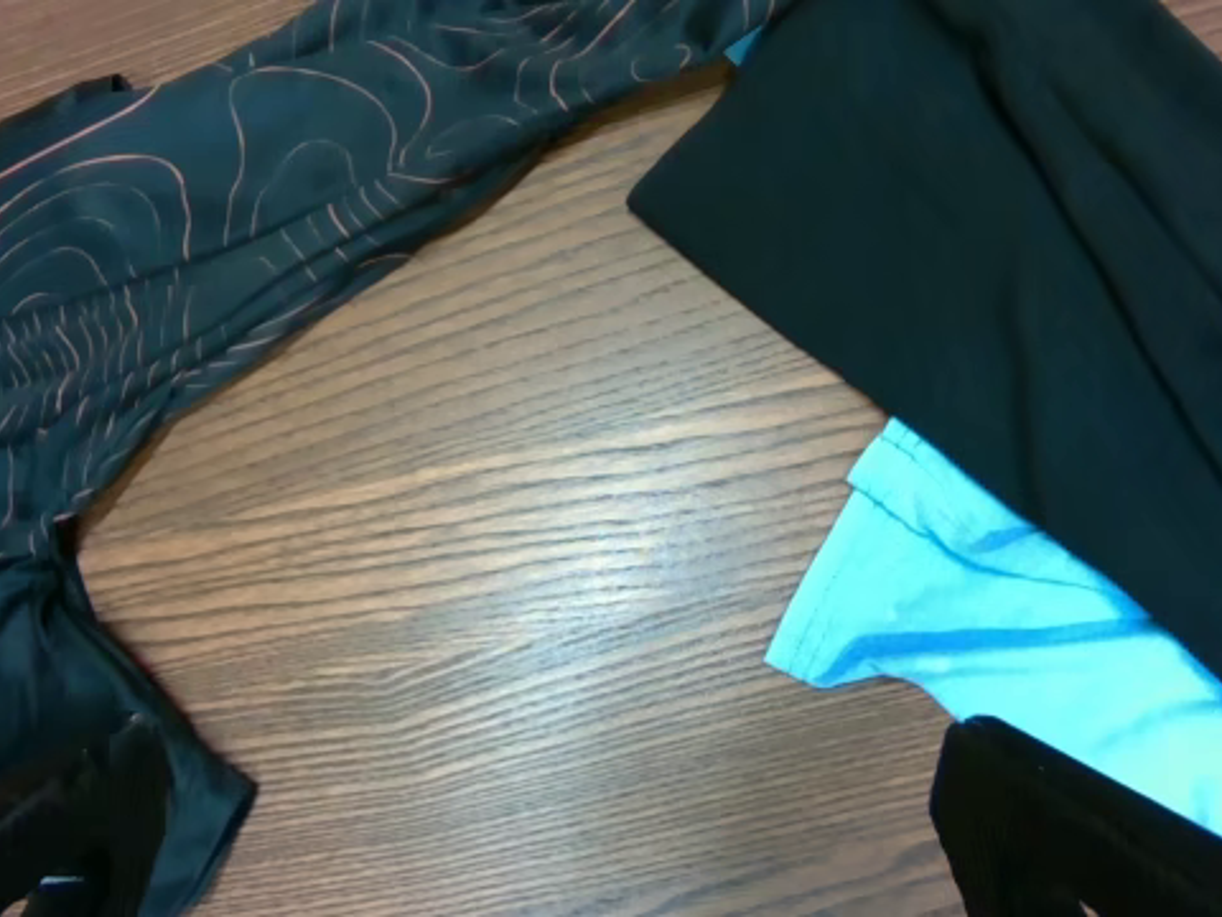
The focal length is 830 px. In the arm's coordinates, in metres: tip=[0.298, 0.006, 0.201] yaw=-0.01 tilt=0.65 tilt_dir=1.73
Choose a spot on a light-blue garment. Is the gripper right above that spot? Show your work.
Light-blue garment: at (1017, 666)
Where the gripper would land: (628, 674)
Offset right in the picture ≈ 0.132 m
Offset up in the picture ≈ 0.004 m
Picture right, in the arm's axes = (cos(yaw), sin(yaw)) = (cos(-0.01), sin(-0.01)) = (1.000, -0.010)
Picture up, in the arm's axes = (-sin(yaw), cos(yaw)) = (0.010, 1.000)
Move = offset right × picture right + offset up × picture up = 0.132 × (1.000, -0.010) + 0.004 × (0.010, 1.000) = (0.132, 0.003) m
Goal = tip + move = (0.298, 0.006) + (0.132, 0.003) = (0.430, 0.009) m
Length of the move = √(0.132² + 0.003²) = 0.132 m
Lined up (within 0.02 m)? 0.132 ≥ 0.02, so no
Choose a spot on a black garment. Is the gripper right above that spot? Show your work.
Black garment: at (1067, 284)
Where the gripper would land: (628, 674)
Offset right in the picture ≈ 0.158 m
Offset up in the picture ≈ 0.135 m
Picture right, in the arm's axes = (cos(yaw), sin(yaw)) = (cos(-0.01), sin(-0.01)) = (1.000, -0.010)
Picture up, in the arm's axes = (-sin(yaw), cos(yaw)) = (0.010, 1.000)
Move = offset right × picture right + offset up × picture up = 0.158 × (1.000, -0.010) + 0.135 × (0.010, 1.000) = (0.159, 0.133) m
Goal = tip + move = (0.298, 0.006) + (0.159, 0.133) = (0.457, 0.139) m
Length of the move = √(0.159² + 0.133²) = 0.207 m
Lined up (within 0.02 m)? 0.207 ≥ 0.02, so no
